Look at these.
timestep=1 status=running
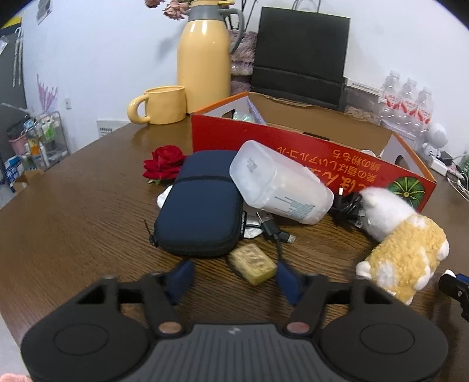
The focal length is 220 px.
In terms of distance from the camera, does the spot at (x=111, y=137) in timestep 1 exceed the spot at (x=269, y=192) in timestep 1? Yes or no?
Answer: Yes
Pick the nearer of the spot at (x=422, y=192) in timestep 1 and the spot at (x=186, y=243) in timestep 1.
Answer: The spot at (x=186, y=243) in timestep 1
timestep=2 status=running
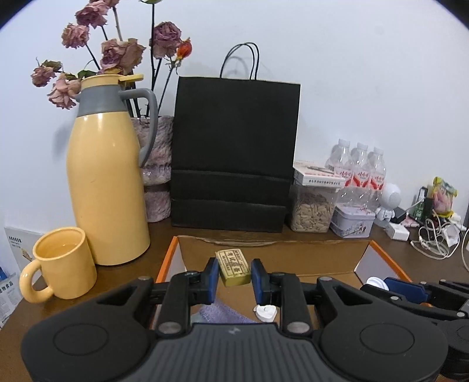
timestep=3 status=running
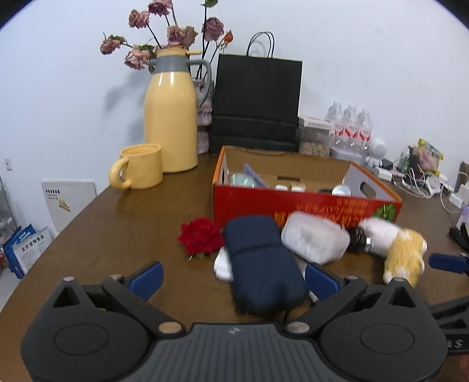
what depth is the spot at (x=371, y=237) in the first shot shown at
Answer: 205 millimetres
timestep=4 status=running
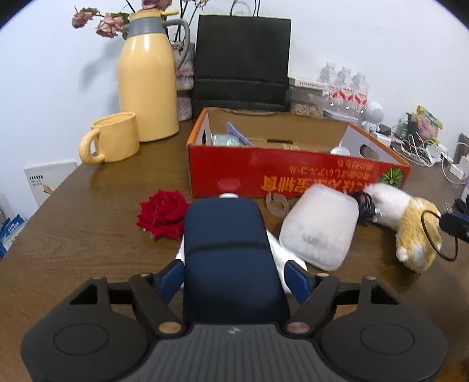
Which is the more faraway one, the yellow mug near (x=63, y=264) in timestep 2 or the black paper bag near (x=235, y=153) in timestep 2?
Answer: The black paper bag
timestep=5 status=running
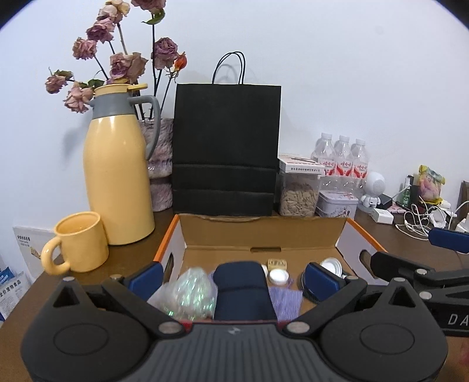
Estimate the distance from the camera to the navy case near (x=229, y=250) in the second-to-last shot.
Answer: 147 millimetres
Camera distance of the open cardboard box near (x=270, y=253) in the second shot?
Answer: 325 millimetres
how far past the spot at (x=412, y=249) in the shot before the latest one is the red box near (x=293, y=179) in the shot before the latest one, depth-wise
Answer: 93 millimetres
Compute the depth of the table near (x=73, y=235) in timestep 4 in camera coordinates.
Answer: 208 millimetres
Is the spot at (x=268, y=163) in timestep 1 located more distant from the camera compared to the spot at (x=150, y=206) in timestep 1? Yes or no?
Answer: No
